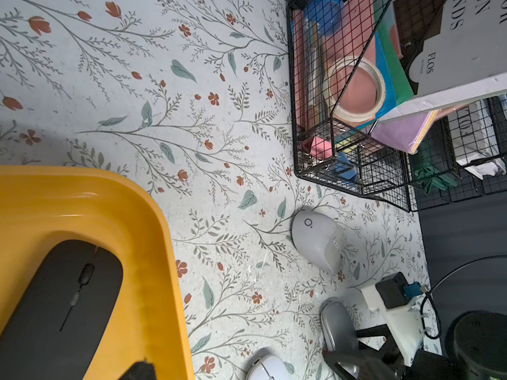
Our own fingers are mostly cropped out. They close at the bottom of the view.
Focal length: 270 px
Q: do i go right to grab the black mouse at [43, 352]? Reply YES or NO.
A: NO.
Q: is the gripper right of the white mouse at [316, 232]
Reply YES or NO.
A: NO.
Q: Advance the TCP 7.8cm along its approach direction: would it remain short of the black mouse at [43, 352]? Reply YES or NO.
A: NO.
Q: How far must the end effector move forward until its tips are level with the white mouse at [316, 232]? (Unit: cm) Just the number.
A: 26.2
